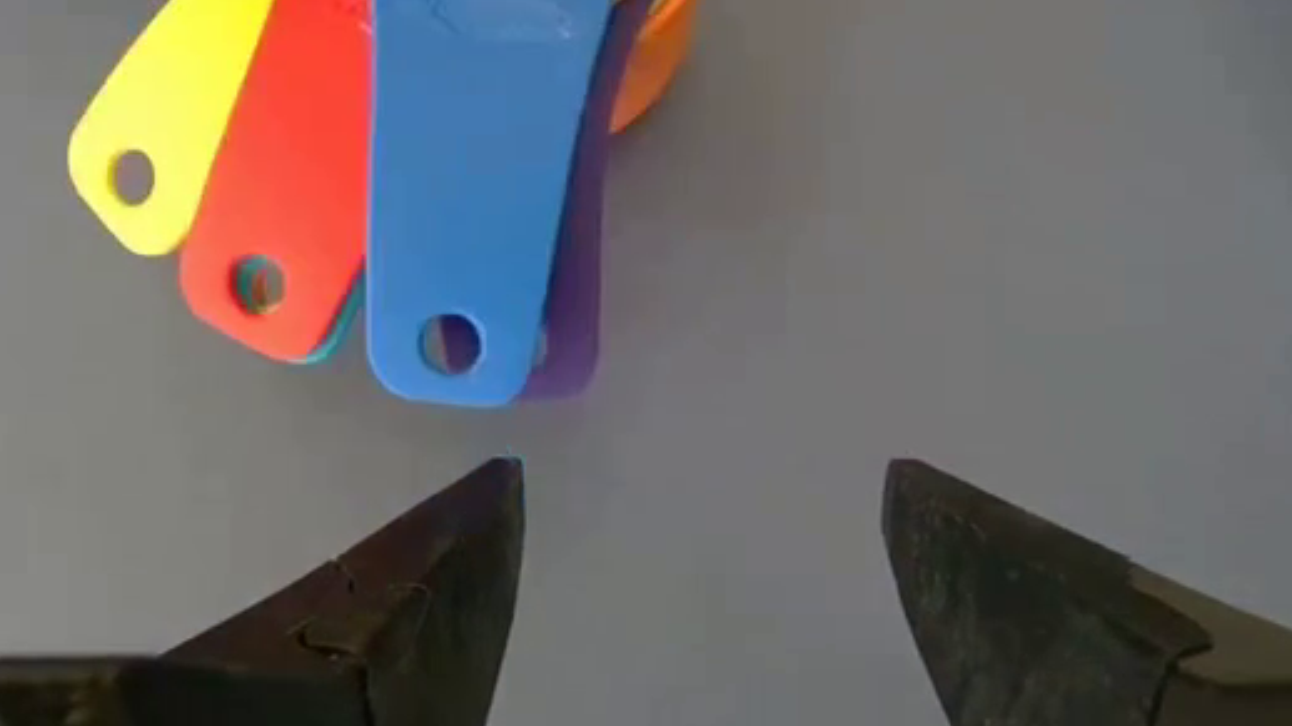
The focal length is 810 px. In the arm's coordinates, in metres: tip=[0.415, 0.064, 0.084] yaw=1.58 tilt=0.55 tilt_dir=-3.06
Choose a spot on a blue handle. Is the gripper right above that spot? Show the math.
Blue handle: at (490, 21)
Where the gripper would land: (692, 503)
Error right in the picture ~ -0.035 m
Error up in the picture ~ 0.079 m
Picture right, in the arm's axes = (cos(yaw), sin(yaw)) = (cos(1.58), sin(1.58)) = (-0.009, 1.000)
Picture up, in the arm's axes = (-sin(yaw), cos(yaw)) = (-1.000, -0.009)
Move = error right * picture right + error up * picture up = -0.035 * (-0.009, 1.000) + 0.079 * (-1.000, -0.009) = (-0.079, -0.036) m
New position = tip + move = (0.415, 0.064) + (-0.079, -0.036) = (0.336, 0.028) m
Distance to move = sqrt((-0.079)**2 + (-0.036)**2) = 0.087 m
Lined up (within 0.02 m)? 0.087 >= 0.02, so no
